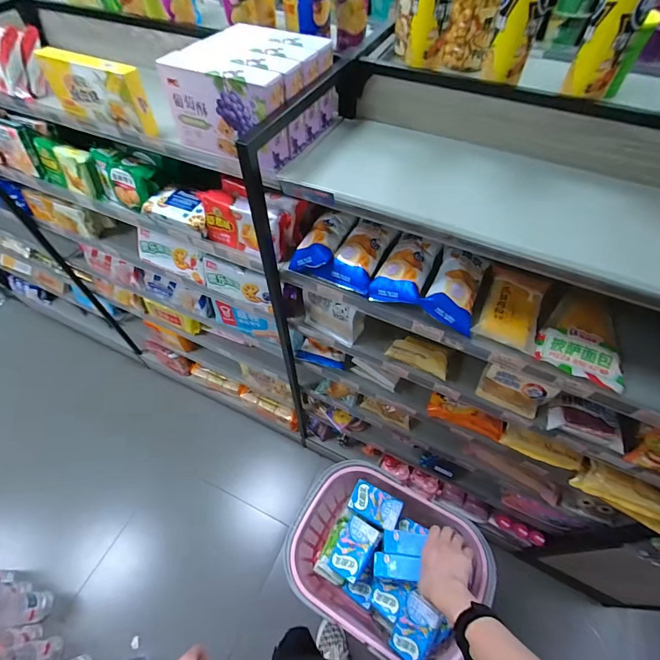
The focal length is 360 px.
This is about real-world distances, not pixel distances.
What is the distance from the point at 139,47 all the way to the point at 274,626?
2107mm

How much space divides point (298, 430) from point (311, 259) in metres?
1.073

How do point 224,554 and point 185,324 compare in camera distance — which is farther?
point 224,554

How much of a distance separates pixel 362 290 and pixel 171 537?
1818 mm

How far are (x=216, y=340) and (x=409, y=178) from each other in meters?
0.909

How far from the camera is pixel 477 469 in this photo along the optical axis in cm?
109.5

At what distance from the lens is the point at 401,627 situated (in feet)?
2.381

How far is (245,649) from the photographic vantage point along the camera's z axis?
1.586 m

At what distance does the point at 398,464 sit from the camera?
4.671ft

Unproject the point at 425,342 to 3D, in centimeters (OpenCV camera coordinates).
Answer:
(21.0, 2.7, 79.6)

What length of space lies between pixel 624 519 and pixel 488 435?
46.7 centimetres

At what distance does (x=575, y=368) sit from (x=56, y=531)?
209.4 centimetres

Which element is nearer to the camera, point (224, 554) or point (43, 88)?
point (43, 88)

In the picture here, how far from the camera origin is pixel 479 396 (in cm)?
78.3

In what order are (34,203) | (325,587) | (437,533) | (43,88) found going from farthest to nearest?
(34,203) > (325,587) > (43,88) > (437,533)

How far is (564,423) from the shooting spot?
0.726 m

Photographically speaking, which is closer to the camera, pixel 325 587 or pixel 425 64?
pixel 425 64

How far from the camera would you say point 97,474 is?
1.730 metres

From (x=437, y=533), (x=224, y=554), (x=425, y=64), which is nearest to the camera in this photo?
(x=425, y=64)

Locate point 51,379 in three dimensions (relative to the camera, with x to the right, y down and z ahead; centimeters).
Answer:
(-127.1, 22.5, 165.4)

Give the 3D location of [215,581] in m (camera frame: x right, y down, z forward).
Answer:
(-0.555, 1.211, 1.751)

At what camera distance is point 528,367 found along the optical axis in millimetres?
611

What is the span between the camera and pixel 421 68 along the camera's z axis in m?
0.662
